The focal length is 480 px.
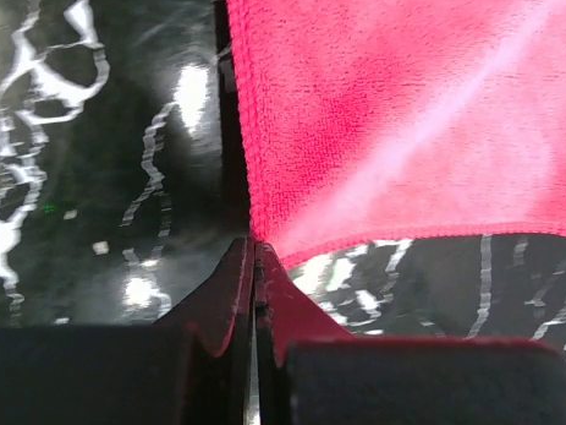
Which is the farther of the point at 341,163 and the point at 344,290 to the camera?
the point at 344,290

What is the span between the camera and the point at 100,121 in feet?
0.480

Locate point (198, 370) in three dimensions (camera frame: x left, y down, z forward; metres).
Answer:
(0.008, 0.014, 0.043)

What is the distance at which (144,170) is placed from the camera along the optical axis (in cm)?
15.6

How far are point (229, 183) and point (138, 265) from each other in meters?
0.043

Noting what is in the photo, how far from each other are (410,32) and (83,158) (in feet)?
0.356

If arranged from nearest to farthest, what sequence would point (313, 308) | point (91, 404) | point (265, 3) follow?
point (91, 404) < point (313, 308) < point (265, 3)

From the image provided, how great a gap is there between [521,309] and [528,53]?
5.16 inches

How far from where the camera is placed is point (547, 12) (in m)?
0.160

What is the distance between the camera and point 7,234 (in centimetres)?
14.8

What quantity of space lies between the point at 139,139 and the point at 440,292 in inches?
5.76

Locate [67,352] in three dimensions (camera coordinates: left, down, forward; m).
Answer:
(0.015, 0.010, 0.033)

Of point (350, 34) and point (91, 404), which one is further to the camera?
point (350, 34)

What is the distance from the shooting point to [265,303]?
0.094 meters

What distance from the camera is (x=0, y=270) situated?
0.493ft

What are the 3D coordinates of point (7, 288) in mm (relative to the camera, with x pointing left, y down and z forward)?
(91, 25, 153)

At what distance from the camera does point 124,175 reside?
15.4 centimetres

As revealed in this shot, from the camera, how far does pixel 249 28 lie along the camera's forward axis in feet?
0.425

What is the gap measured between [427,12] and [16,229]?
145 millimetres

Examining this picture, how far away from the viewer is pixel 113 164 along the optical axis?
0.498ft

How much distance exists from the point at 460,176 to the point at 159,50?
0.358ft

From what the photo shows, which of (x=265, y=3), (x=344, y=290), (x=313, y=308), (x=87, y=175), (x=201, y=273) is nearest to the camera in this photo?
(x=313, y=308)
